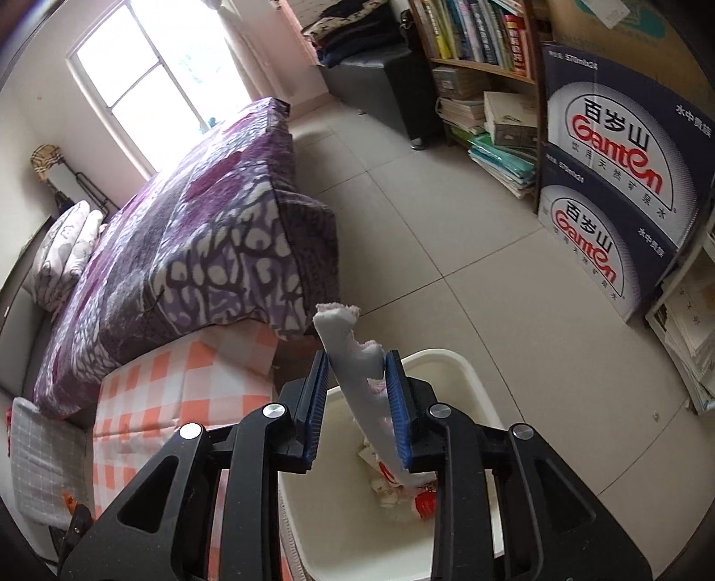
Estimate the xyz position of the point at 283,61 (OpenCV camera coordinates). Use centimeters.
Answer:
(-57.3, -177.1, 150.5)

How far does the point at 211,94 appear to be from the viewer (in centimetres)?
160.9

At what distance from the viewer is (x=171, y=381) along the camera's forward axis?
363mm

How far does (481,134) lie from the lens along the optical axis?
66.2 centimetres

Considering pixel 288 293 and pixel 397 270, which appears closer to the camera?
pixel 288 293

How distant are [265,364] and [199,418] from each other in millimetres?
165

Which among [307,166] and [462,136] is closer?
[462,136]

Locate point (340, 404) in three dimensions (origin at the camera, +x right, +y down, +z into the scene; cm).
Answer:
(-1.9, 12.4, 28.7)

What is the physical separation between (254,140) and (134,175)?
220.8 centimetres

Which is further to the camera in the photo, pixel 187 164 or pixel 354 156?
pixel 354 156

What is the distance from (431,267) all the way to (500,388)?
1.063ft

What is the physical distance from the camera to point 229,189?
45.9cm

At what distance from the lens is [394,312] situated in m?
0.610

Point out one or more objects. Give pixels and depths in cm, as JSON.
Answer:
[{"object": "bin", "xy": [469, 380], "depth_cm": 23.2}]

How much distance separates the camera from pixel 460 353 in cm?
50.6

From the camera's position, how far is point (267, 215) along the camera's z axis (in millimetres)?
396

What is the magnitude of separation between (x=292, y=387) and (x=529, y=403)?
1.592ft

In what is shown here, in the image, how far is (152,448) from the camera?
0.966ft
